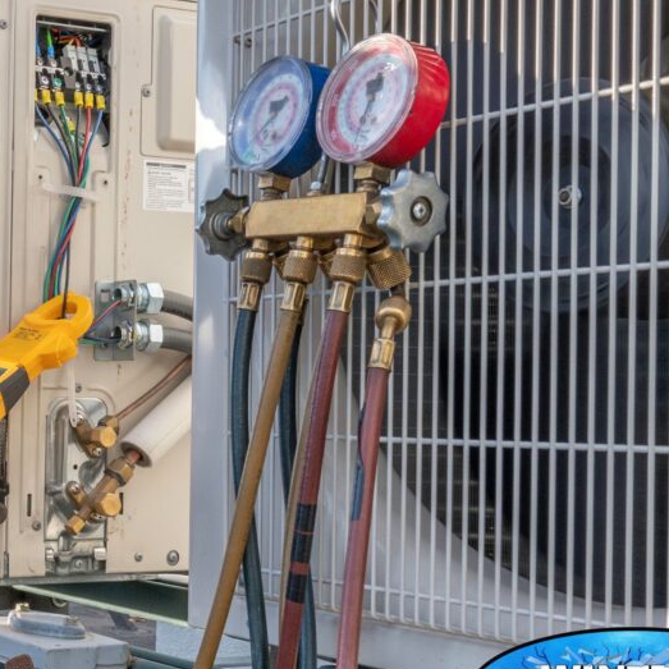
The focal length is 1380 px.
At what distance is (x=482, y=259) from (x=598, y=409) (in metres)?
0.17

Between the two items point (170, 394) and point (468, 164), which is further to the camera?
point (170, 394)

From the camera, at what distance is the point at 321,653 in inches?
50.2

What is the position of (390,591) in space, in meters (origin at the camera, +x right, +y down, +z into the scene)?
(0.05, 0.22, 1.18)

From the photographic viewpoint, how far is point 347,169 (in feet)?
4.09

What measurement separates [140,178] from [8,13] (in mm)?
290

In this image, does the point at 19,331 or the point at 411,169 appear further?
the point at 19,331

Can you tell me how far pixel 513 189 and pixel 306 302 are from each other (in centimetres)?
25

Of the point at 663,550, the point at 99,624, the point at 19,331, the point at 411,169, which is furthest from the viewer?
the point at 99,624

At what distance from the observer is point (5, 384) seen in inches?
68.4

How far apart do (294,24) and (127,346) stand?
0.72 m

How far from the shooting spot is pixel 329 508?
1.24m

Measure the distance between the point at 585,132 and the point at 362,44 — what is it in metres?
0.21

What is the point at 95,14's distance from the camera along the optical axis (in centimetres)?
192

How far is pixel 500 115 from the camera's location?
3.59ft

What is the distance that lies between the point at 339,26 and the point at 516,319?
0.31 m

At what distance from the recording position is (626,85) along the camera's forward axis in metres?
1.00

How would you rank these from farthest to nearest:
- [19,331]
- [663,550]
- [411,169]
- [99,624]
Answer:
1. [99,624]
2. [19,331]
3. [411,169]
4. [663,550]

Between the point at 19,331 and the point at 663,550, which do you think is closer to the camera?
the point at 663,550

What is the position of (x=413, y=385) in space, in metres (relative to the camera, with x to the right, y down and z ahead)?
(0.07, 0.04, 1.18)

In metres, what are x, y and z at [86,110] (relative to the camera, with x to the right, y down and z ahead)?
(-0.35, -0.31, 1.92)

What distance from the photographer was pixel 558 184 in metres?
1.04

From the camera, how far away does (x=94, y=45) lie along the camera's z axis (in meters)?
1.95
